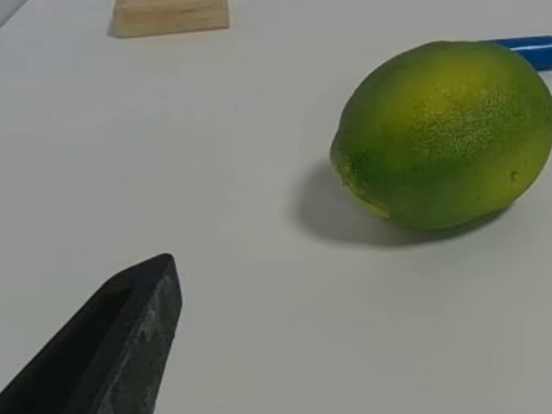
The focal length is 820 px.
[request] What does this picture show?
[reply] A dark gripper finger reaches over a white surface with a green lime, part of a blue stick-like object behind it, and a piece of light wood.
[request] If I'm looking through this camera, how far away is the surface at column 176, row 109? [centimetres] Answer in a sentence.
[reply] Measured from the camera, the surface at column 176, row 109 is 42.1 cm away.
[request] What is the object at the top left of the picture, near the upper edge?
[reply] A light wooden block
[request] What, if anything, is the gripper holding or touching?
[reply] The visible part of the gripper isn't holding or touching anything.
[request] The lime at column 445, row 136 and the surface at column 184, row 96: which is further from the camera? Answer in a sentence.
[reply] Checking the lime at column 445, row 136 against the surface at column 184, row 96, the farther from the camera turns out to be the surface at column 184, row 96.
